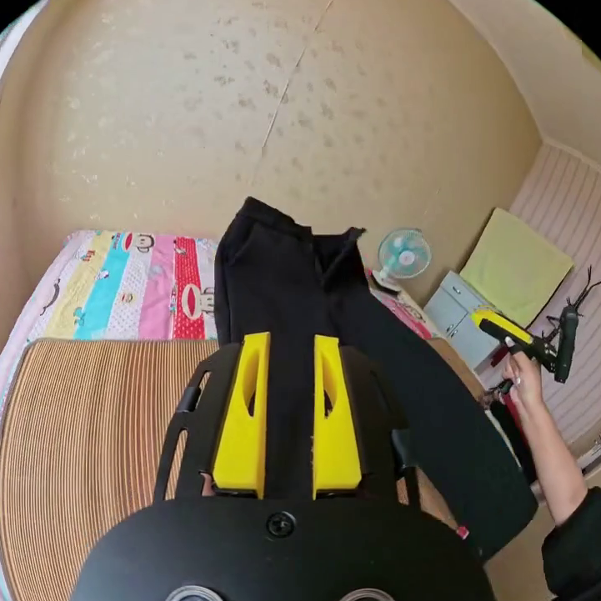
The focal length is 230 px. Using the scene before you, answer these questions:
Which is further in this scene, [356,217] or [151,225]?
[356,217]

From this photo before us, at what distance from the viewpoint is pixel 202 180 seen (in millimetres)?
1127

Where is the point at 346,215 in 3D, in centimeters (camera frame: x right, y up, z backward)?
(31.0, 58.3, -156.0)

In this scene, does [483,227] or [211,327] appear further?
[483,227]

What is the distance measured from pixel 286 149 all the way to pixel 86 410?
1423mm

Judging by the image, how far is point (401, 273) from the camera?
1604 millimetres

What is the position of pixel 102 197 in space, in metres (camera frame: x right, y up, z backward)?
(-1.018, 0.600, -0.928)

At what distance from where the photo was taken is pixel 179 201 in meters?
1.14

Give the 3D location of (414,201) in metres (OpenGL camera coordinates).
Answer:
(0.874, 0.791, -1.656)

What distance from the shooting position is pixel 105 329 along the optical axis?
1.938 ft

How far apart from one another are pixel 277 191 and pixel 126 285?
3.101ft

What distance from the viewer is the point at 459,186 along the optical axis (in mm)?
1690

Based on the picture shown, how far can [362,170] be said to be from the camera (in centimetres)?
139.8

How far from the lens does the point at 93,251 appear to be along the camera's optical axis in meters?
0.87

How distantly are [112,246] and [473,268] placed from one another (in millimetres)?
3042

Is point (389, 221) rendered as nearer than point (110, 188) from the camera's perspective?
No

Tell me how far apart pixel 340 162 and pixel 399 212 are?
640mm

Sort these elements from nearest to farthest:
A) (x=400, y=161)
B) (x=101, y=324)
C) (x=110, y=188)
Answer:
(x=101, y=324)
(x=110, y=188)
(x=400, y=161)

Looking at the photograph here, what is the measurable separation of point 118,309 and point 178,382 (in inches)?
15.06

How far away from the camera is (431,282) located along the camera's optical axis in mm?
2332

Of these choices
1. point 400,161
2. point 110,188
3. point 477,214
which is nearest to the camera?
point 110,188

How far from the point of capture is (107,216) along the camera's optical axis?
0.99 metres

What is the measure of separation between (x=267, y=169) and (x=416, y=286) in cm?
180.1
